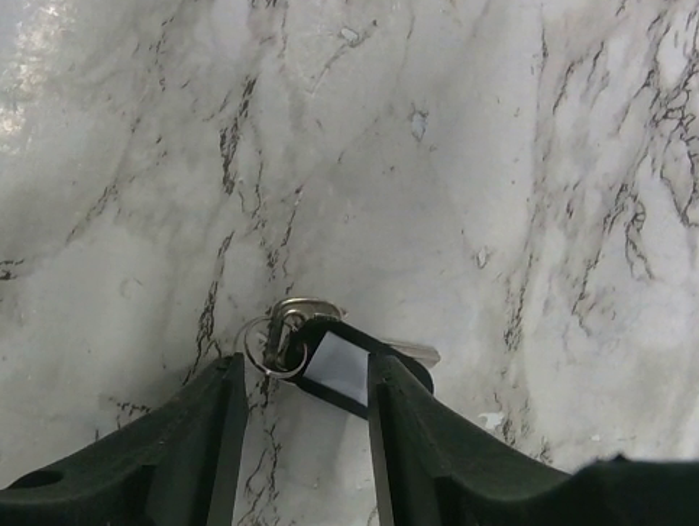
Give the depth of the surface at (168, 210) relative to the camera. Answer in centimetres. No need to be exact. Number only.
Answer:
14
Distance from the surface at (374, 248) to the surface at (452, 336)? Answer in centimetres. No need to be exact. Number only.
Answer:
4
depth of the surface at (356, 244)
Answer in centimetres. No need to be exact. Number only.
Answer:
16
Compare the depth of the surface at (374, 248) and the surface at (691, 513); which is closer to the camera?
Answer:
surface at (691, 513)
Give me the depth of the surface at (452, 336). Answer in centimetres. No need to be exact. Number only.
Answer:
17
